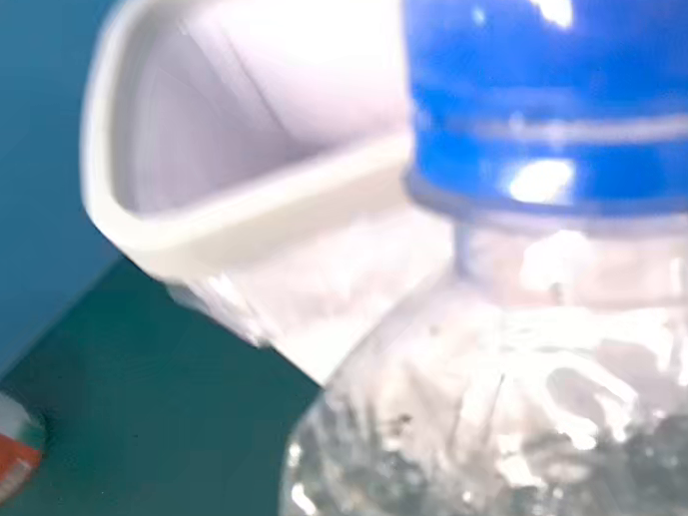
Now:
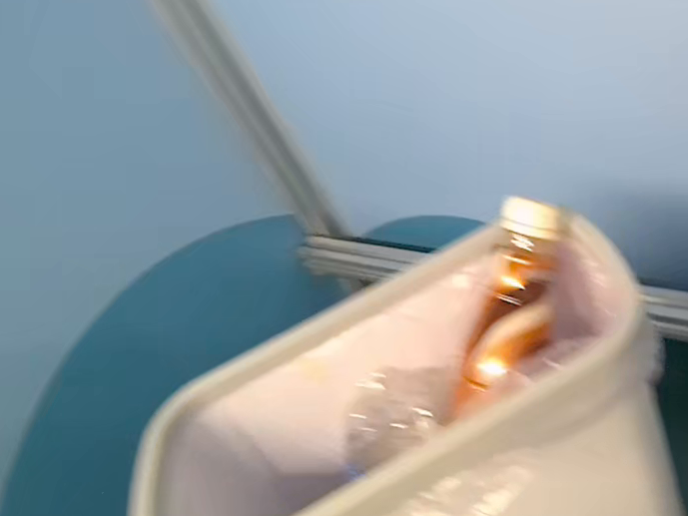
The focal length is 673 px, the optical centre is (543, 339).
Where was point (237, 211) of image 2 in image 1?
out of view
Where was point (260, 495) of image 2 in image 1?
[262, 149]
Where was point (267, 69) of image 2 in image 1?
out of view
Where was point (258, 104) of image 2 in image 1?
out of view
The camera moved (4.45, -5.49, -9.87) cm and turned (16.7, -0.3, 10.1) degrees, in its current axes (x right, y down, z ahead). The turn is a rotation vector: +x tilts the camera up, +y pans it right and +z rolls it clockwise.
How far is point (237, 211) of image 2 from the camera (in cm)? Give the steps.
Match in image 1: out of view, so can't triangulate
Depth ≈ 74.8 cm
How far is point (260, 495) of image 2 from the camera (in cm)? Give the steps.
Match in image 1: (262, 149)
Lens distortion: small, but non-square pixels can throw off triangulation
Depth ≈ 41.4 cm
